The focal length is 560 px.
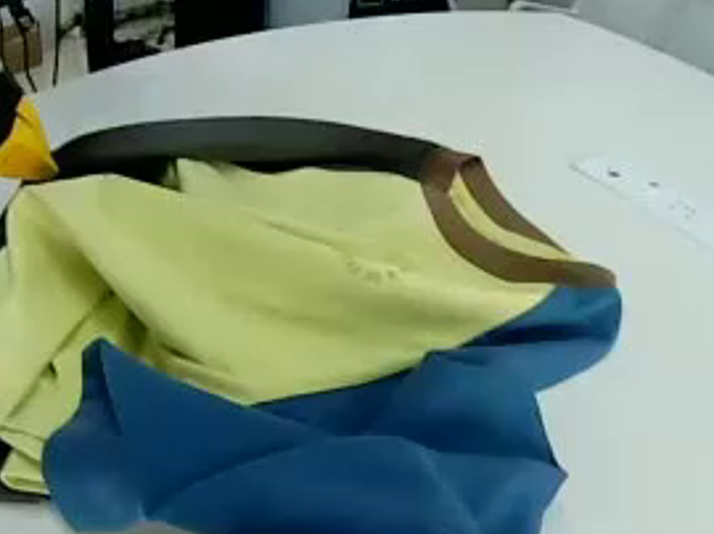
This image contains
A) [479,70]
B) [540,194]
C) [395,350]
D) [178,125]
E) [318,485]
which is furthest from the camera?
[479,70]

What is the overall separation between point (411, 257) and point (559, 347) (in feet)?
0.283

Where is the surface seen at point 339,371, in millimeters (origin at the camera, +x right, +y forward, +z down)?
(-7, 210, 39)

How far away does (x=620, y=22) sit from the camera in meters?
2.255

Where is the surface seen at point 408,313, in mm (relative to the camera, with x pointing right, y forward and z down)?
(21, 225, 19)

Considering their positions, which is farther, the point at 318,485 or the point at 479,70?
the point at 479,70

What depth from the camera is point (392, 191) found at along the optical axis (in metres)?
0.321

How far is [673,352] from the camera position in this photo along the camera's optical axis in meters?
0.242

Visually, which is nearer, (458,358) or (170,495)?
(170,495)

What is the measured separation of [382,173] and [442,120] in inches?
5.60

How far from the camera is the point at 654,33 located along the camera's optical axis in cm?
95.3

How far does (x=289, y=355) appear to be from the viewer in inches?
8.30

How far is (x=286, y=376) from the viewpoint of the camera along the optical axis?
0.669 feet

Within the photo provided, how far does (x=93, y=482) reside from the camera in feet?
0.491

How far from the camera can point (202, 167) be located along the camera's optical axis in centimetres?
30.5

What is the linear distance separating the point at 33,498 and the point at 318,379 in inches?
4.96

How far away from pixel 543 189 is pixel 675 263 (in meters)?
0.104

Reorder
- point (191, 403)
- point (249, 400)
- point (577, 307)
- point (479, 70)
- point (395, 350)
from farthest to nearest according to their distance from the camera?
point (479, 70), point (577, 307), point (395, 350), point (249, 400), point (191, 403)

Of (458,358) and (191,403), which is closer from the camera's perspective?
(191,403)

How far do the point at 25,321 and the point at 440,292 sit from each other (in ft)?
0.578

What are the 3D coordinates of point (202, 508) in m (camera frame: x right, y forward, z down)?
(-0.043, 0.133, 0.061)

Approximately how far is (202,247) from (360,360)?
82 mm

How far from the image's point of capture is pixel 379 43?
0.634 meters
